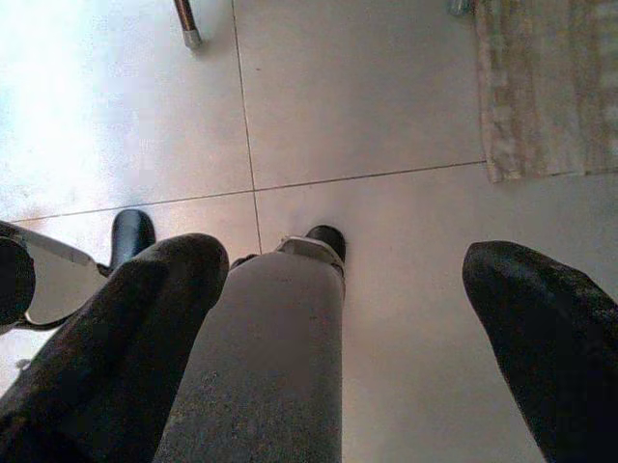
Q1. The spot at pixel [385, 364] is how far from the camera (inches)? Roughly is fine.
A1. roughly 24 in

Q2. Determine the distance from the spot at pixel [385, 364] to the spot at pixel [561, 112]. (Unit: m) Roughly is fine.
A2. roughly 0.47 m

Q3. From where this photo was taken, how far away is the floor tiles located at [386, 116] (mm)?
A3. roughly 586 mm

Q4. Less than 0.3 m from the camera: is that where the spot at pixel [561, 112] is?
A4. no

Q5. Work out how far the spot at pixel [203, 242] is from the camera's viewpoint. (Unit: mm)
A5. roughly 98 mm

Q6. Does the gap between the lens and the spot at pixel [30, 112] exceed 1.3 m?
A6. no

